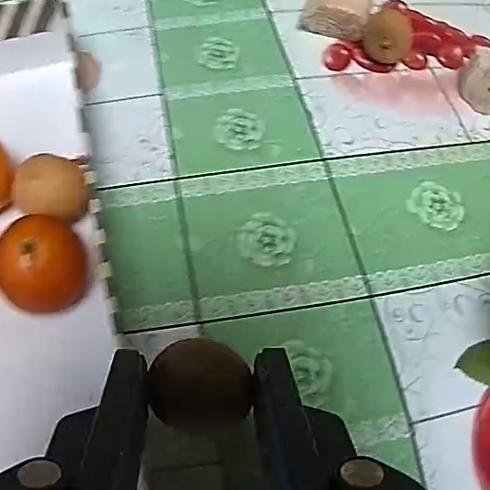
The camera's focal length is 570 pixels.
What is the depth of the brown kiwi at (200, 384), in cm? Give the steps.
Physical size ≈ 2.0 cm
Edge pixels: (193, 338), (208, 431)
Size in pixels = √((208 - 193)² + (431 - 338)²) = 94 px
Depth = focal length × physical size / size in pixels = 570 × 2.0 / 94 = 12.1 cm
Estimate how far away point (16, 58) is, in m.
0.239
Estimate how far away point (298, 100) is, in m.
0.234
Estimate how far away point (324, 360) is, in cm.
17.1
